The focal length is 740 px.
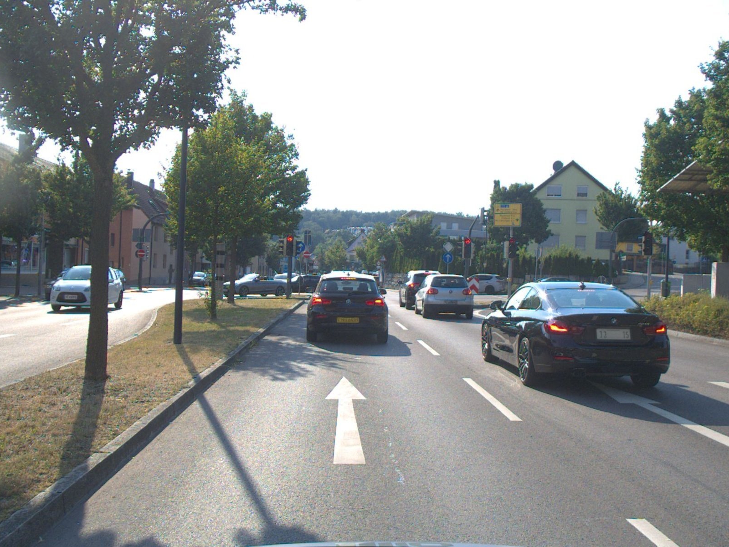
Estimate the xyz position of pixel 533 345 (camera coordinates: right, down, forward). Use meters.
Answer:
(2.26, 0.92, 9.87)

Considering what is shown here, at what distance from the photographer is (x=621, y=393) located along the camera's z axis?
957cm

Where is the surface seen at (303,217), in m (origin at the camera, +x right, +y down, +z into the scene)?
(-2.49, -2.17, 29.81)

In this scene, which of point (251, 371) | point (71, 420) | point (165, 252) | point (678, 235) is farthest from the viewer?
point (165, 252)

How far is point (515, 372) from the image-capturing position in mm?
11491

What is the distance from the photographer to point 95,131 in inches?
298

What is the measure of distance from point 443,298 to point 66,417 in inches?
752

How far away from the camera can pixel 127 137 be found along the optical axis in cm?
810

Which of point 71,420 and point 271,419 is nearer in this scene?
point 71,420

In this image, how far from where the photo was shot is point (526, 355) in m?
10.2

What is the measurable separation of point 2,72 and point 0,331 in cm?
1162

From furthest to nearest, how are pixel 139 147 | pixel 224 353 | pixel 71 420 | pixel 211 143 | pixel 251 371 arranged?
pixel 211 143 > pixel 224 353 > pixel 251 371 > pixel 139 147 > pixel 71 420

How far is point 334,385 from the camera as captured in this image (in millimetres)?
9754

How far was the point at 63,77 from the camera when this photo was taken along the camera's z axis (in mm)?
8018

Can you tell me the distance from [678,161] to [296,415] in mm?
23378

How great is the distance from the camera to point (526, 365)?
10.2 metres

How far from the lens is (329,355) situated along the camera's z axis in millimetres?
13290

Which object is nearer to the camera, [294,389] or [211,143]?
[294,389]

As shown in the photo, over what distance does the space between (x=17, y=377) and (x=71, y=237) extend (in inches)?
1476

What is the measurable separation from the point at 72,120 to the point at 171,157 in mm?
12007

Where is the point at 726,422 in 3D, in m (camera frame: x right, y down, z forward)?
(3.75, 1.48, 7.68)

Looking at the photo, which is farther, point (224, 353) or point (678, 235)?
point (678, 235)

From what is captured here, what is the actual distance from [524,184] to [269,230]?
142 ft
